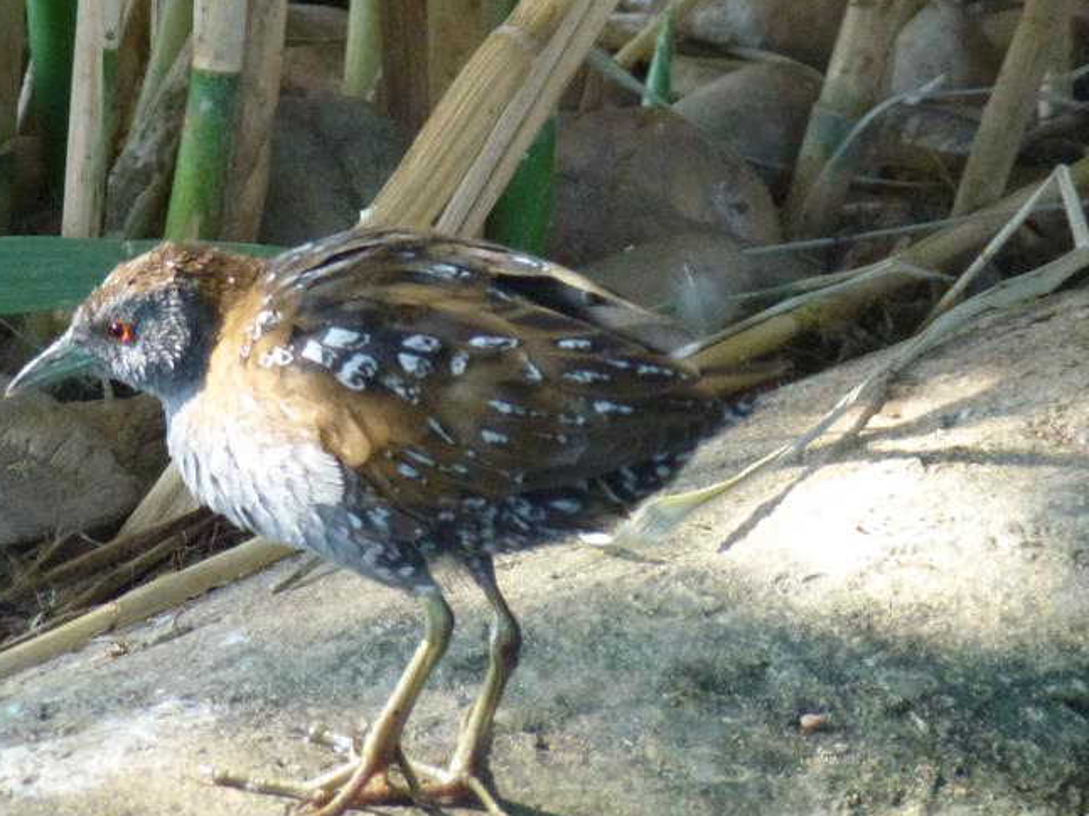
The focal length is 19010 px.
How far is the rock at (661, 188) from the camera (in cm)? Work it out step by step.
Opposite edges: (548, 231), (777, 209)
True size ≈ 4.6 cm
Size in pixels = √((777 - 548)² + (231 - 209)²) = 230 px
Depth = focal length × true size / size in pixels = 19010 × 4.6 / 230 = 380.2 cm
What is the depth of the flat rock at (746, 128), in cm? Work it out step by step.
Opposite edges: (673, 104), (782, 198)
True size ≈ 2.9 cm
Size in pixels = √((782 - 673)² + (198 - 104)²) = 144 px
Depth = focal length × true size / size in pixels = 19010 × 2.9 / 144 = 382.8 cm
